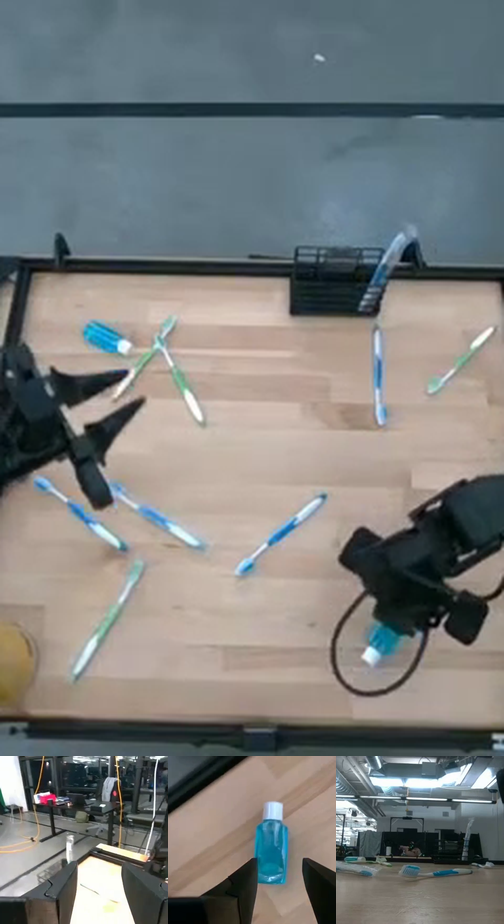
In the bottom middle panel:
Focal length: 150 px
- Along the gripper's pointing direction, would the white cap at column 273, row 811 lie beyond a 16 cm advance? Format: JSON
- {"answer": false}
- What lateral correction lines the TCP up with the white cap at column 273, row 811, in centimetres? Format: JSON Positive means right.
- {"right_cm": -0.5}
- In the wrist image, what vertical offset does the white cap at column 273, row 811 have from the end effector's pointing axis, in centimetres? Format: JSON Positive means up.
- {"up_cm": 2.5}
